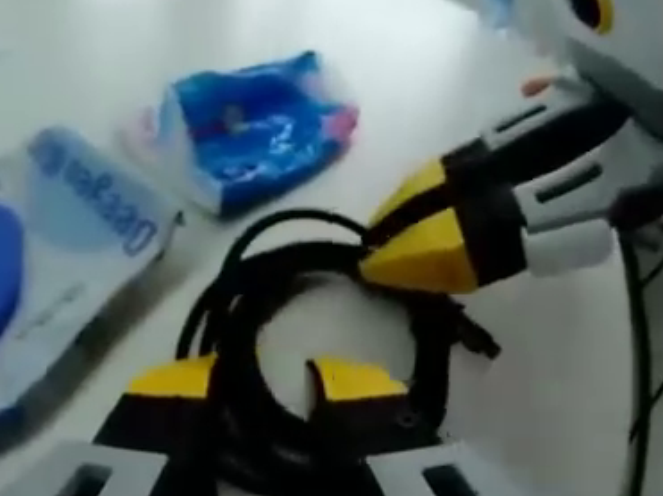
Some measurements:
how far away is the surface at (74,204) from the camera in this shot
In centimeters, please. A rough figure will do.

~13 centimeters.

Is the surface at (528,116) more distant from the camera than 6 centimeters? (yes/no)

Yes.

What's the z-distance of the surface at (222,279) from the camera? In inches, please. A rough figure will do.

~6 inches.

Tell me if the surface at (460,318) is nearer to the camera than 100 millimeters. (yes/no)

No.

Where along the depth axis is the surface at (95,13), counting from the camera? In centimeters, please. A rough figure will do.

~32 centimeters.

